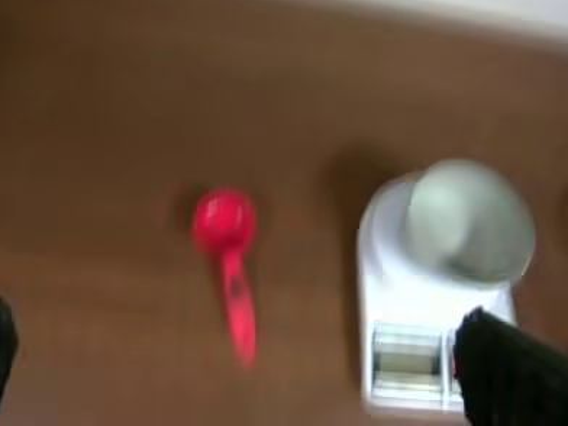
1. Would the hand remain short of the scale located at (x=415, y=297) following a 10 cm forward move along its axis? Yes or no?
yes
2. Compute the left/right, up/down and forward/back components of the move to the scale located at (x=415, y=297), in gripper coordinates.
161 mm right, 234 mm down, 272 mm forward.
